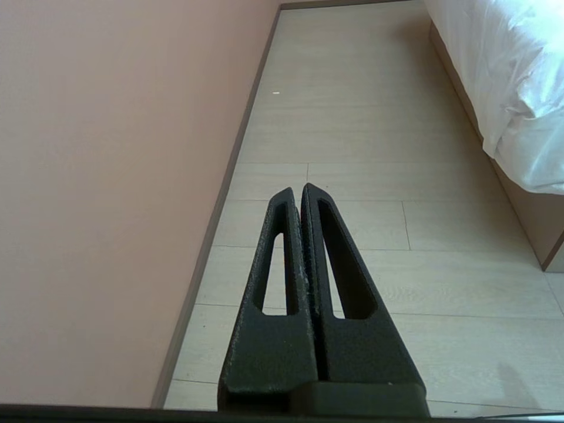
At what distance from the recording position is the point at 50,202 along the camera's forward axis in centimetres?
47.1

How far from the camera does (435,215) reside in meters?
1.134

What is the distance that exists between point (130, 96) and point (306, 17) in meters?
2.037

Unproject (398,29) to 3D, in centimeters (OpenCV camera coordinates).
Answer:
(62.7, -98.8, 213.2)

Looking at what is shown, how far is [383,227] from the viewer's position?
112.0cm

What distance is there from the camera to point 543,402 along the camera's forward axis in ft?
2.488

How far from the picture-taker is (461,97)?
1552mm

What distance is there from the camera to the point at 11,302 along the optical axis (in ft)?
1.332

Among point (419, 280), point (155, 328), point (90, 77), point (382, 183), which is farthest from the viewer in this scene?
point (382, 183)

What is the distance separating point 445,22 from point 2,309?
1397mm

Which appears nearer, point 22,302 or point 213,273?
point 22,302

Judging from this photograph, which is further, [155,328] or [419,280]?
[419,280]

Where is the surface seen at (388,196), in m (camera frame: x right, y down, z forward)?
(0.325, -0.045, 1.207)

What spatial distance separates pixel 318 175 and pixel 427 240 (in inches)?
16.17

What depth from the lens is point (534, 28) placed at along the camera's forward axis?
0.708 metres

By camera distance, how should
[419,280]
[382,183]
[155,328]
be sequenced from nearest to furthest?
1. [155,328]
2. [419,280]
3. [382,183]

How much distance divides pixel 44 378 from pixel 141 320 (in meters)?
0.257

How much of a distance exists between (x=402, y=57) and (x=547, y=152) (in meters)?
1.355

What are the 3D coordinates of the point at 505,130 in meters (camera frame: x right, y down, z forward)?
(0.420, -0.152, 0.744)

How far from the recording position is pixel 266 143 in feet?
4.815

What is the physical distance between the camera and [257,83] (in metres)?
1.796

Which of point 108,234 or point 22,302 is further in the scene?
point 108,234

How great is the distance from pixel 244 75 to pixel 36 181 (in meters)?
1.223
